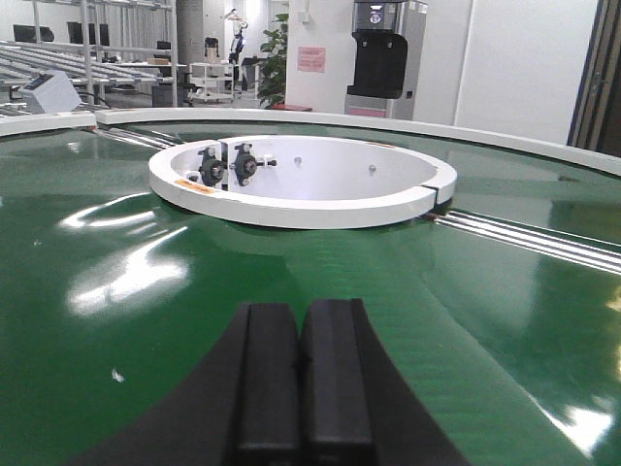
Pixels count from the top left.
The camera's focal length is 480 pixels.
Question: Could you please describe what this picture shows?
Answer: A dark gripper points out over a shiny green surface towards a curved white rim with small dark fittings inside it, with white cabinets or panels and metal racks in the background.

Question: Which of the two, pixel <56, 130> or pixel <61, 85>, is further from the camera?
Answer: Pixel <61, 85>

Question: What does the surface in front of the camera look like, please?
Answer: It is a smooth, glossy green surface with bright reflections of light on it.

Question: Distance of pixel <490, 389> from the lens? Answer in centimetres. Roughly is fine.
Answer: 38 centimeters

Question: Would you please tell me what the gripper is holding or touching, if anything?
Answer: The gripper doesn't appear to be holding anything.

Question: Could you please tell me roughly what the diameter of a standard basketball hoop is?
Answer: A standard basketball hoop is about 46 centimetres, or 18 inches, in diameter.

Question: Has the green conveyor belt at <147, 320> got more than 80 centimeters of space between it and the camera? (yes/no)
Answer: No

